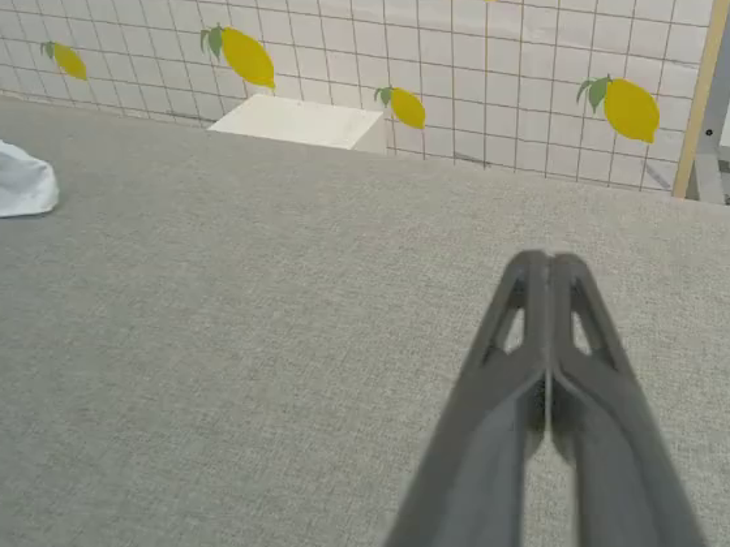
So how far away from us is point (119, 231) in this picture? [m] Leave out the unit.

0.39

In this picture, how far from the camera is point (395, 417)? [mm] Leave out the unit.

266

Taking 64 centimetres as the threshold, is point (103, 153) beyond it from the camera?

no

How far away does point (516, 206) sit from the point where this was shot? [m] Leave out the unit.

0.38

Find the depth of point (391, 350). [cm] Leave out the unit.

29

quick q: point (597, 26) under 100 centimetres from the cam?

yes

